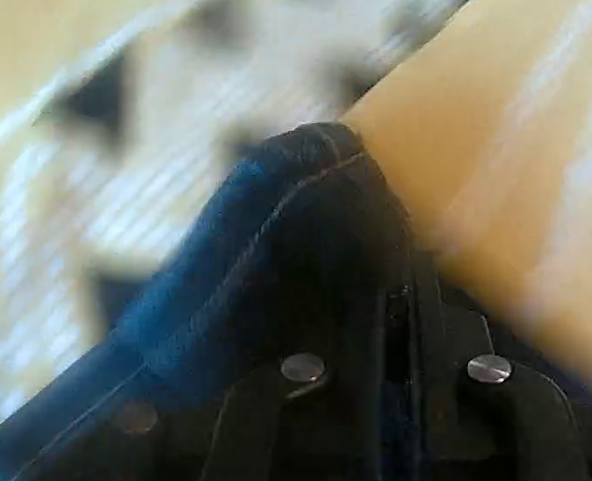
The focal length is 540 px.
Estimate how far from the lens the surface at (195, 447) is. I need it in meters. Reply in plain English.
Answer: In camera coordinates, the surface at (195, 447) has a depth of 0.074 m.
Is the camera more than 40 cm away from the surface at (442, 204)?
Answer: Nope
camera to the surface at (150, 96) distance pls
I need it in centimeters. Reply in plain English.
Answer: Seen from the camera, the surface at (150, 96) lies at a depth of 20.0 cm.
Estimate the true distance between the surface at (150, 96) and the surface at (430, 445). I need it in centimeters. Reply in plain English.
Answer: The 3D distance between the surface at (150, 96) and the surface at (430, 445) comes to 17.0 cm.
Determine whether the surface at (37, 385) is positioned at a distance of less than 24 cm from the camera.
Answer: Yep
